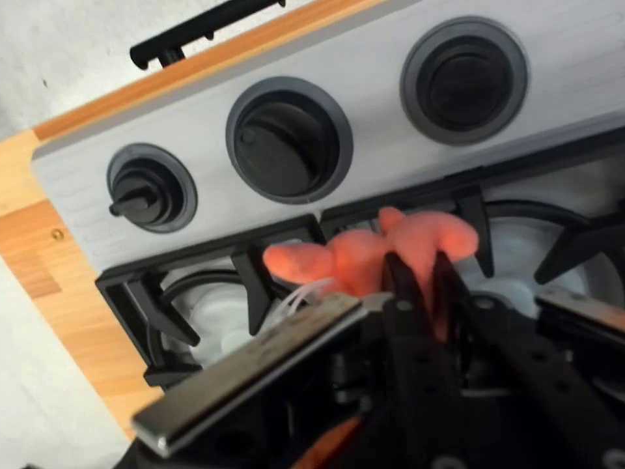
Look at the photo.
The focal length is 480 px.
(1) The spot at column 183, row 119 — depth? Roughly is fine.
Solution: Depth: 228 mm.
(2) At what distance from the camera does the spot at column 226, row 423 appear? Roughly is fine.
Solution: Close to 87 mm.
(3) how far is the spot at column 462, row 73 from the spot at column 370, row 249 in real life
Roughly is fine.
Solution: Roughly 77 mm in a straight line.
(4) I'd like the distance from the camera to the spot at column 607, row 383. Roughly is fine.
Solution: Looks like 103 mm.
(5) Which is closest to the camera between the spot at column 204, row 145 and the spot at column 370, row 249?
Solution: The spot at column 370, row 249 sits closer.
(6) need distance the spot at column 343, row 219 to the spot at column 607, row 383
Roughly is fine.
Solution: Around 131 mm, point to point.
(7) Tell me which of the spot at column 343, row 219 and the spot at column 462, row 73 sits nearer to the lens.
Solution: The spot at column 462, row 73 is closest.
